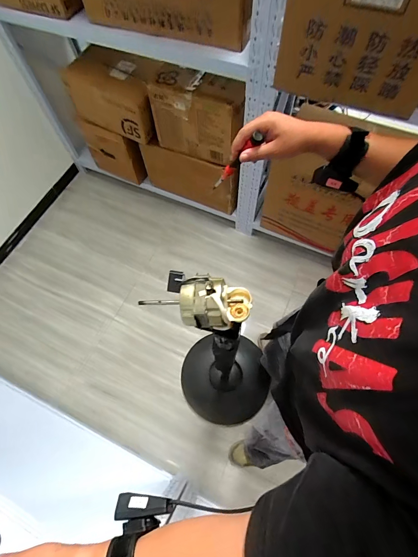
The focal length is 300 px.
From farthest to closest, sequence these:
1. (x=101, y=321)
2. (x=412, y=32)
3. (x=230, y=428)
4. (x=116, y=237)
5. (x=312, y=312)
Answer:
(x=116, y=237) > (x=101, y=321) > (x=230, y=428) > (x=412, y=32) > (x=312, y=312)

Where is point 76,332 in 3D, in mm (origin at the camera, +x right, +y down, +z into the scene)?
(-679, 279, 1515)

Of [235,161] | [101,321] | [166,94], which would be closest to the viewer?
[235,161]

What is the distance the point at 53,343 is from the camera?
149.9 centimetres

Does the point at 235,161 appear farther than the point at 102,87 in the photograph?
No

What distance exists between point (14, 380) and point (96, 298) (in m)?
0.528

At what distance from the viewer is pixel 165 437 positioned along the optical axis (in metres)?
1.329

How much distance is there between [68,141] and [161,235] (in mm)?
757

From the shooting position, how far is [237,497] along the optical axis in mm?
1152

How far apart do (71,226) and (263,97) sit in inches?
51.28

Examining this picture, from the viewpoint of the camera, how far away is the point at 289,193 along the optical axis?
124.4cm

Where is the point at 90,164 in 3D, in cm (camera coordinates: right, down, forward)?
(-70.0, -67.5, 175.3)

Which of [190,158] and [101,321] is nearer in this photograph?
[190,158]

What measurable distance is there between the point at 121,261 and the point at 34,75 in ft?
3.129

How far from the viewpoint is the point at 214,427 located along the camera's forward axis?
1325 mm

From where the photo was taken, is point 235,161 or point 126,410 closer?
point 235,161

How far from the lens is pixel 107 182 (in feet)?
6.042

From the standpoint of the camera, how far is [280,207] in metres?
1.346

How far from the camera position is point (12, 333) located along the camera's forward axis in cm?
153.0

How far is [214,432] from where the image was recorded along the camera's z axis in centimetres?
131.7

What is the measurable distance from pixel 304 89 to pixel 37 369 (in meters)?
1.600

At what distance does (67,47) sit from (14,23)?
7.75 inches

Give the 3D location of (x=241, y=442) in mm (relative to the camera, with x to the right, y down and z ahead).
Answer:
(138, 689, 1245)
